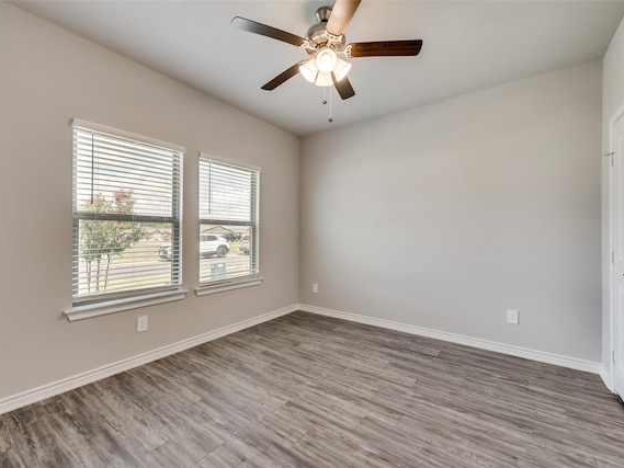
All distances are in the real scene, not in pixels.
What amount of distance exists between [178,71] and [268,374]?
111 inches

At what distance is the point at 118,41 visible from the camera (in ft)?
7.20

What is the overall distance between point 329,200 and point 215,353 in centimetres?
242

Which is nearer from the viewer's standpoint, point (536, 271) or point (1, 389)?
point (1, 389)

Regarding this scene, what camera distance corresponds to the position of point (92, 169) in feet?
7.26

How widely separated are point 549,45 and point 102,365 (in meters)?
4.36

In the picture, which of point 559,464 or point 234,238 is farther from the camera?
point 234,238

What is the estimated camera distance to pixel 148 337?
2.56 metres

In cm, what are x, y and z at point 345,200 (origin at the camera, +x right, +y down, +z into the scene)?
(47, -47, 389)

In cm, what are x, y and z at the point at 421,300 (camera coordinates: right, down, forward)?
(127, 77, 328)

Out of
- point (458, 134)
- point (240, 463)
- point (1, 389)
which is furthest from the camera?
point (458, 134)

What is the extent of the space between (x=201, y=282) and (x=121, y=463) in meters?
1.70

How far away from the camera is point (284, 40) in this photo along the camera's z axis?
68.7 inches

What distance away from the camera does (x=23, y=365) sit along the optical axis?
1892mm

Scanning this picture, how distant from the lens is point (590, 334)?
243 centimetres

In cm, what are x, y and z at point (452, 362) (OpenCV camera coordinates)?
(129, 118, 261)

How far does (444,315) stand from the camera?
3138 millimetres

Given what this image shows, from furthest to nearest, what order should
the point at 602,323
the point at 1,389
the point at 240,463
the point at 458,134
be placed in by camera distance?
the point at 458,134 > the point at 602,323 > the point at 1,389 > the point at 240,463

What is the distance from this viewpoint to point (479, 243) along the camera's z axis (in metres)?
2.94

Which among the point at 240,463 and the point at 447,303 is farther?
the point at 447,303

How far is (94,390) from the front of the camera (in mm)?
2076

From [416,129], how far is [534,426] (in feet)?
9.39

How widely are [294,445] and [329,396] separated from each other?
0.53 metres
